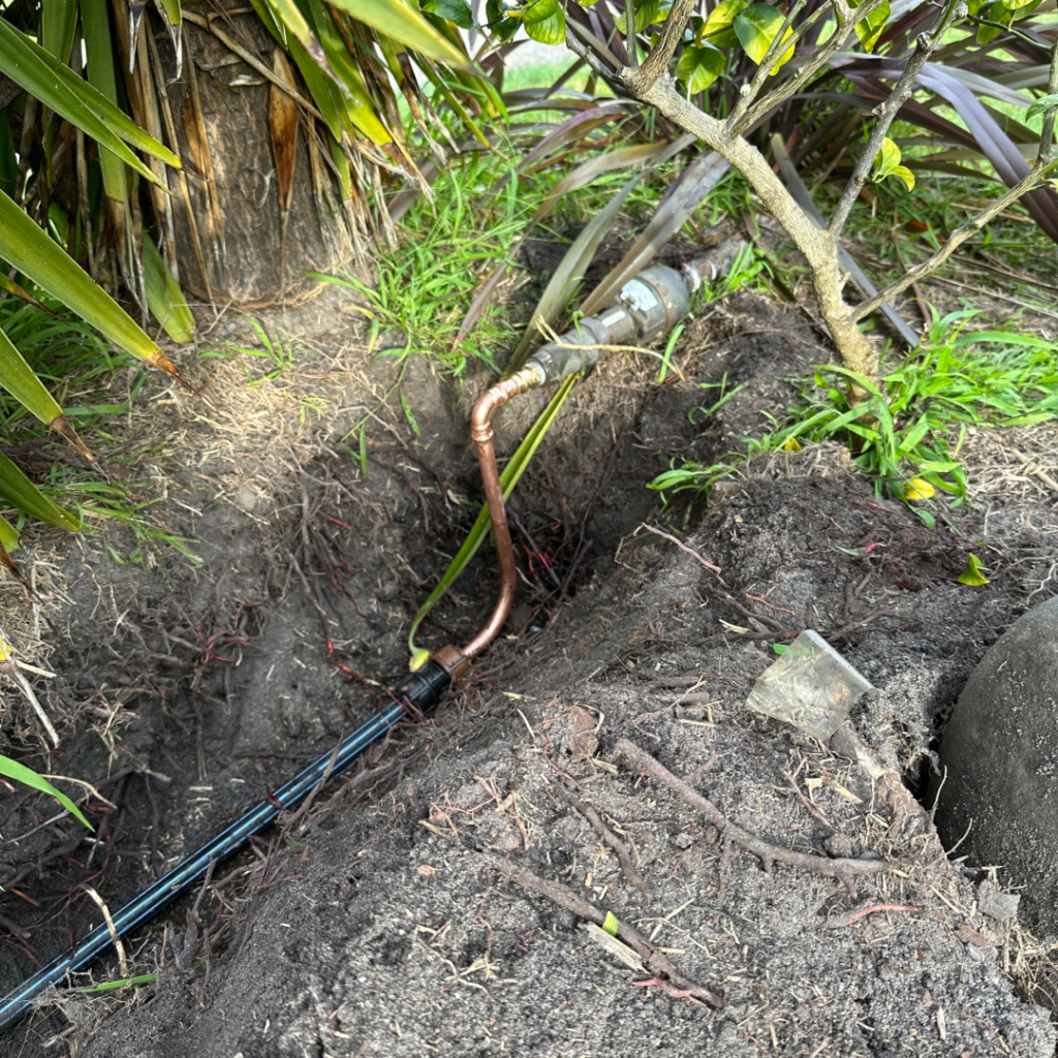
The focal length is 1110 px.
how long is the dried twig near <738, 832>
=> 17.3 centimeters
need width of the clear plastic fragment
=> 6.5 centimeters
